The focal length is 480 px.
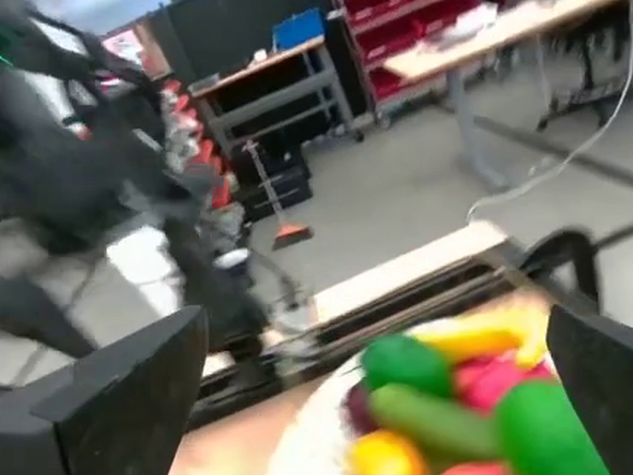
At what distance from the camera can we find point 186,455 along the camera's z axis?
56.3cm

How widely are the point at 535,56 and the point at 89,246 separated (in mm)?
3323

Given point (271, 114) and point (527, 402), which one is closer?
point (527, 402)

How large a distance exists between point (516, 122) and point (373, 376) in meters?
3.26

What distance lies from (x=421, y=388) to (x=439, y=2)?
4207 mm

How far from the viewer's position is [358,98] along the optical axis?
13.873 ft

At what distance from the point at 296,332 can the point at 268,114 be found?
3728mm

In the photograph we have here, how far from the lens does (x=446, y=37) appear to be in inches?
96.31

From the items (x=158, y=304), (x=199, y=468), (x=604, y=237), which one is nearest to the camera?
(x=199, y=468)

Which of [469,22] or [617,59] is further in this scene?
[617,59]

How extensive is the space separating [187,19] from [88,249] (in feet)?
14.28

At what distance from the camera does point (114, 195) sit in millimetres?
283

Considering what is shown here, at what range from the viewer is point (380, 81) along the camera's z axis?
4124 mm

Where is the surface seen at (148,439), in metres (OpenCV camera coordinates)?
(-0.029, 0.034, 0.080)

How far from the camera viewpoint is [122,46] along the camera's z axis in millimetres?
3038

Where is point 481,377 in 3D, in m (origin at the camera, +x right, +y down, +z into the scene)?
(0.129, 0.109, 0.362)

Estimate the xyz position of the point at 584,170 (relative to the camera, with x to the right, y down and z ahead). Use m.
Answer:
(1.373, -0.345, 2.374)

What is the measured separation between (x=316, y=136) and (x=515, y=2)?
2021mm

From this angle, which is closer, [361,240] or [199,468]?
[199,468]

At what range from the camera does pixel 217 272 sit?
53.3cm

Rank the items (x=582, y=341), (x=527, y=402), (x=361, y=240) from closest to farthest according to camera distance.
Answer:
(x=582, y=341) < (x=527, y=402) < (x=361, y=240)

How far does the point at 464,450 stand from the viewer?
12.09 inches

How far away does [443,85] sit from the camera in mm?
4411
